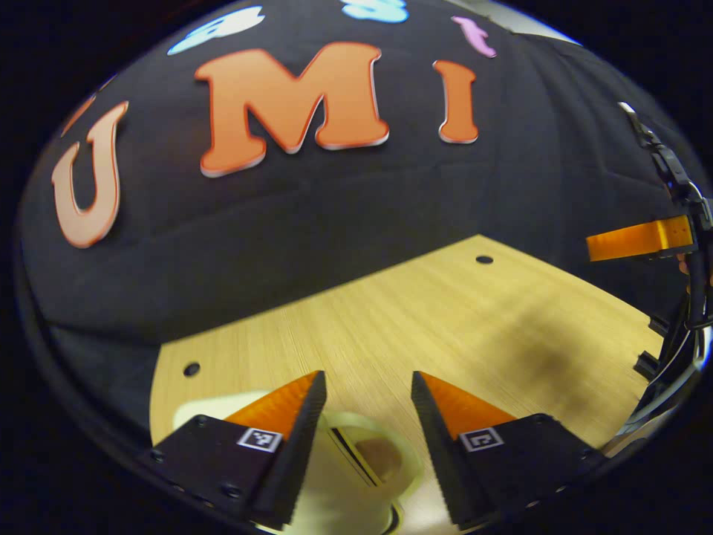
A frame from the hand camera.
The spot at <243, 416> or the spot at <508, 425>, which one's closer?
spot at <508, 425>
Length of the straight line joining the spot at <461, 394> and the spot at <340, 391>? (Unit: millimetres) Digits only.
208
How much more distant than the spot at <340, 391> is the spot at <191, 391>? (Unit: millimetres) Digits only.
52
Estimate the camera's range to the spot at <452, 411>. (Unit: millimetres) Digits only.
85
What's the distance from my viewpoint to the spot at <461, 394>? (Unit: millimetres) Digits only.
100
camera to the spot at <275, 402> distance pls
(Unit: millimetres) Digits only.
97
